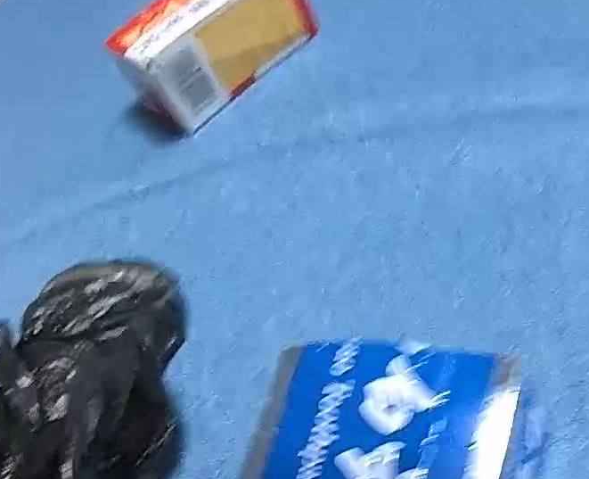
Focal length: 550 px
Where in the image do you see the black bag, and how far from the camera (in cm)?
=> (75, 417), 12.5 centimetres
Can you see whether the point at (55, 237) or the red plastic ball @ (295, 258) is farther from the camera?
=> This image doesn't seem to have a red plastic ball in it.
What is the depth value of the point at (285, 236), in cm?
=> 19.5 centimetres
the point at (106, 353) or the point at (168, 144) nearer to camera
=> the point at (106, 353)
From this vantage point, how far off is the small orange-and-white box @ (213, 38), in cm?
=> 22.5 centimetres
